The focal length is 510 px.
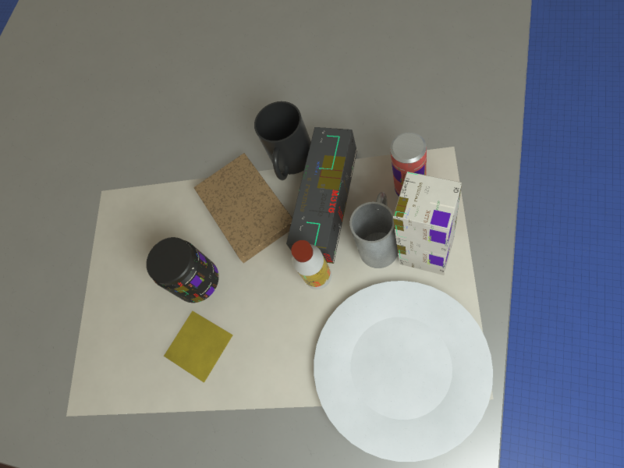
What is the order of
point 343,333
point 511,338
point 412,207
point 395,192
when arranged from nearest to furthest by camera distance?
point 412,207 < point 343,333 < point 395,192 < point 511,338

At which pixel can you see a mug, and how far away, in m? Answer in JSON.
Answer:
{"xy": [374, 228], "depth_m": 0.831}

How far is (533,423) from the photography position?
133.2cm

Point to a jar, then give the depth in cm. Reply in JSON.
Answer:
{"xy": [182, 270], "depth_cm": 76.8}

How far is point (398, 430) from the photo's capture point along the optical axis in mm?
719

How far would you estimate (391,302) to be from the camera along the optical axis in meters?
0.788

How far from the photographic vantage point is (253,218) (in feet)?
2.894

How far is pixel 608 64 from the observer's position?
1686 millimetres

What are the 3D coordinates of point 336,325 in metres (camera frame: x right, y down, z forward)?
(0.038, 0.143, 0.790)

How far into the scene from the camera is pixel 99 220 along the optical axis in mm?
975

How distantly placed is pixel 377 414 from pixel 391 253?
0.788 ft

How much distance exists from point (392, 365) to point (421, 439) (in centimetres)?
10.9

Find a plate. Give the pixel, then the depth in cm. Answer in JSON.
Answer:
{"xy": [403, 371], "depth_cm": 75.2}

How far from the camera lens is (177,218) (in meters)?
0.940

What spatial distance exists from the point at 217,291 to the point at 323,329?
20.3 centimetres

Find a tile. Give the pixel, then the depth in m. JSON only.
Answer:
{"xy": [198, 346], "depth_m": 0.833}

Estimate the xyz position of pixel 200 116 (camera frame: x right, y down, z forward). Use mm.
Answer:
(-225, -237, 1022)

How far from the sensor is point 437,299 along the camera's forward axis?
0.773 meters

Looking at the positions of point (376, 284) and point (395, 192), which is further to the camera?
point (395, 192)

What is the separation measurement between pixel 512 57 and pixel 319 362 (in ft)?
2.125

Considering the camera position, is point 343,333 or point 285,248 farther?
point 285,248
